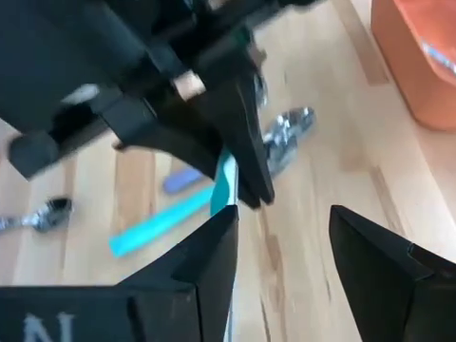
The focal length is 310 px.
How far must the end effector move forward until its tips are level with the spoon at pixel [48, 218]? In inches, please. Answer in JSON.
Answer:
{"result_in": 6.3}
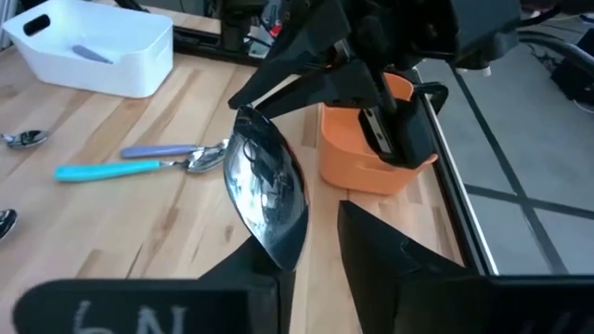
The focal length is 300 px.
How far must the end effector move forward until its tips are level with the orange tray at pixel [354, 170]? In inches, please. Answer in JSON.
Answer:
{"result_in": 9.6}
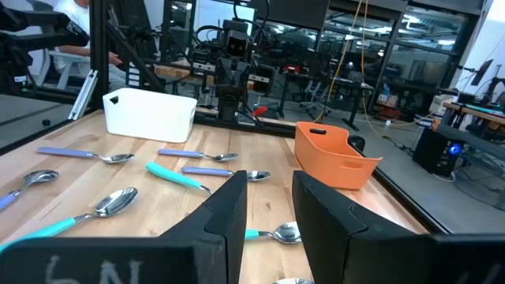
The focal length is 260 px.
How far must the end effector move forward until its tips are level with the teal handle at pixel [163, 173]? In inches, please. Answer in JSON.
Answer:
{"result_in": 10.5}
